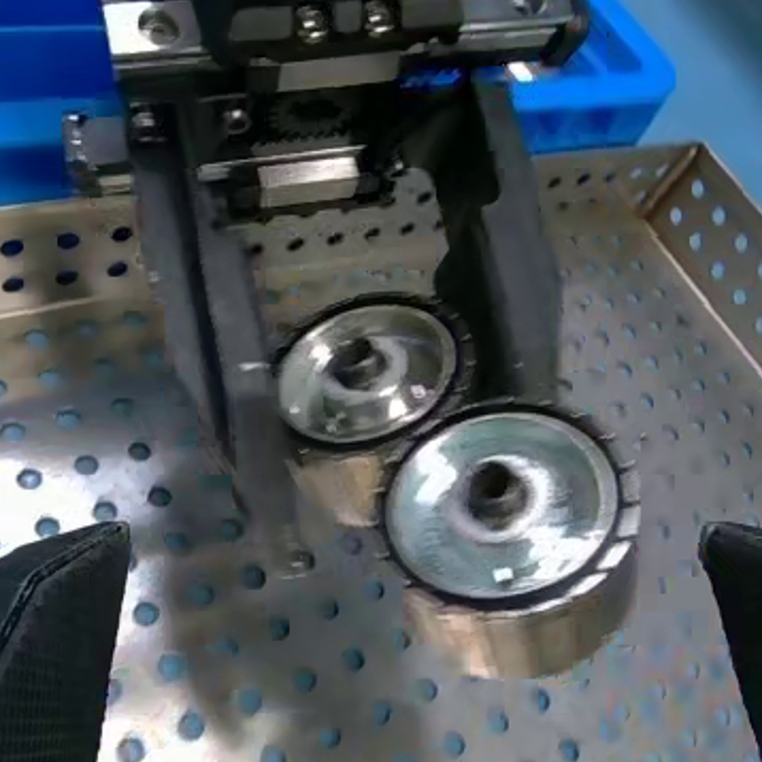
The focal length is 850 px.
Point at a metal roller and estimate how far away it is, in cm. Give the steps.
Position in the image: (511, 516)
Edge pixels: (509, 407), (509, 675)
Apparent size = 675 - 407 = 268 px
True size ≈ 3.8 cm
Distance from the camera = focal length × true size / apparent size = 850 × 3.8 / 268 = 12.1 cm
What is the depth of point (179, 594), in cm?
19.6
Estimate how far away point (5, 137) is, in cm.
17.9
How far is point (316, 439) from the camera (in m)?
0.134
